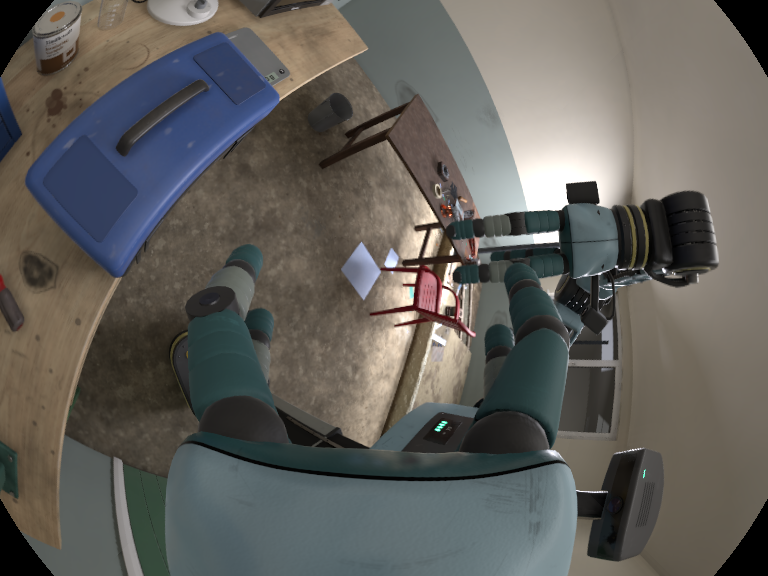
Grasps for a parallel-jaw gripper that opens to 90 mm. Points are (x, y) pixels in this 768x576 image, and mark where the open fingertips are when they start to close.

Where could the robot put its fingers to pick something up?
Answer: [[155, 104], [172, 122]]

